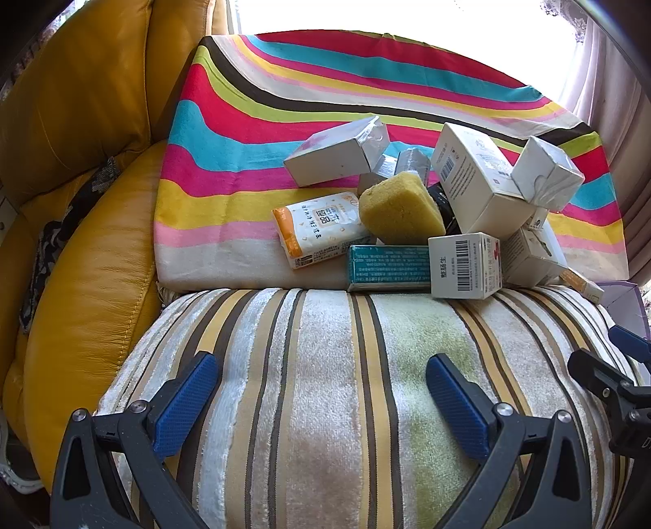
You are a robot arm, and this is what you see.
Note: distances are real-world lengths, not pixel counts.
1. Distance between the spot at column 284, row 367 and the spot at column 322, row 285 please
100 millimeters.
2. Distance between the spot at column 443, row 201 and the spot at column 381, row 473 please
203 millimeters.
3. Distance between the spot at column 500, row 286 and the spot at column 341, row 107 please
389 millimeters.
